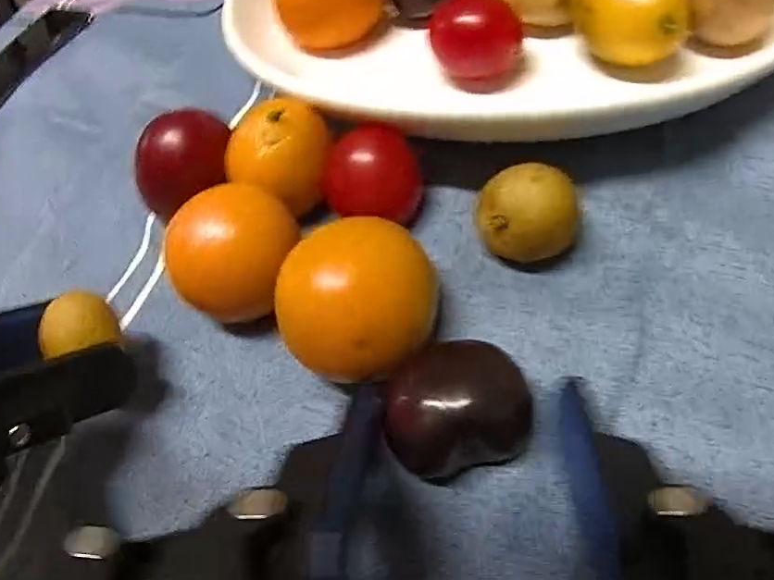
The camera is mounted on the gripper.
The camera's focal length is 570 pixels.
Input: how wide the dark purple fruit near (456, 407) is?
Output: 31 millimetres
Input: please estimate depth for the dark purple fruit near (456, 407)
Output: 109 millimetres
